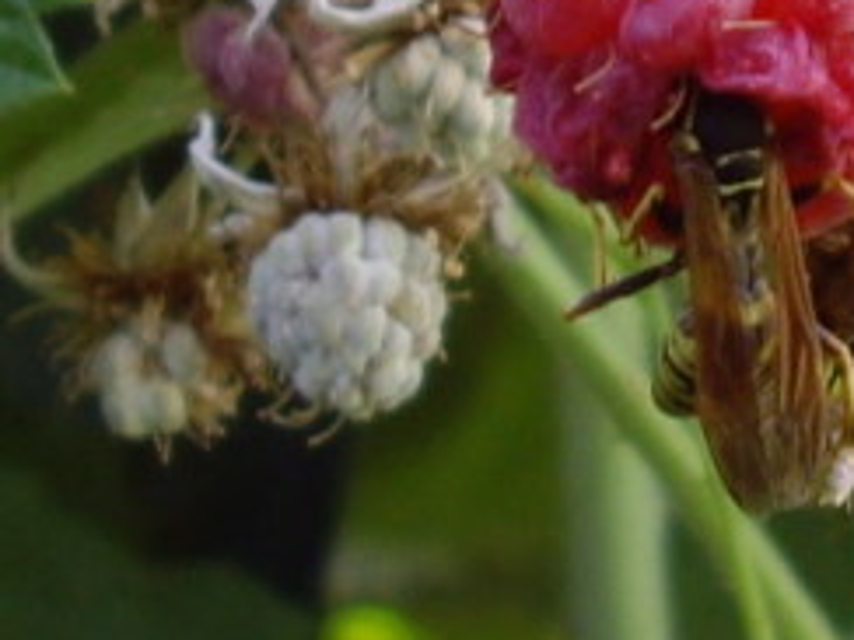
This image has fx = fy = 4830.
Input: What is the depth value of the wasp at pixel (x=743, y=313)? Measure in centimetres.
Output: ~15 centimetres.
